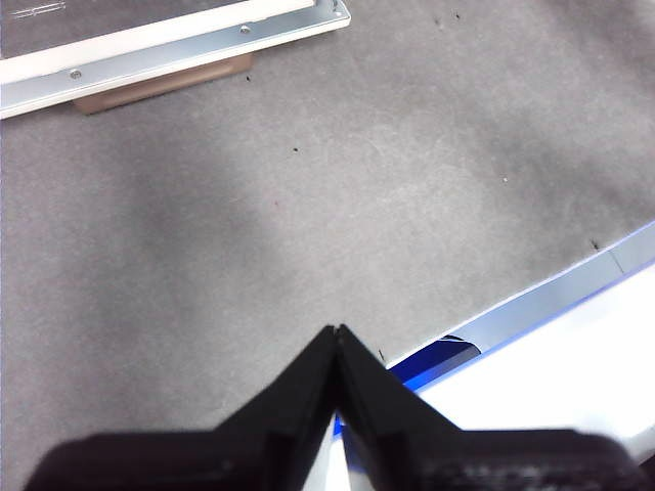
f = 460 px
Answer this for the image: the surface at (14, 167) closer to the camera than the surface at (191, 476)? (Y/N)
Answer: N
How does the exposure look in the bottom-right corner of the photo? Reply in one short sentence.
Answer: The bottom-right area is overexposed to a bright white.
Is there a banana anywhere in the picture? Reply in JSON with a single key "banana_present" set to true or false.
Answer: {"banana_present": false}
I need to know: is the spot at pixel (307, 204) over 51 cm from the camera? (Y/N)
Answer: N
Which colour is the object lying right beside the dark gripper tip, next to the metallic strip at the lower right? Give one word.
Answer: Blue
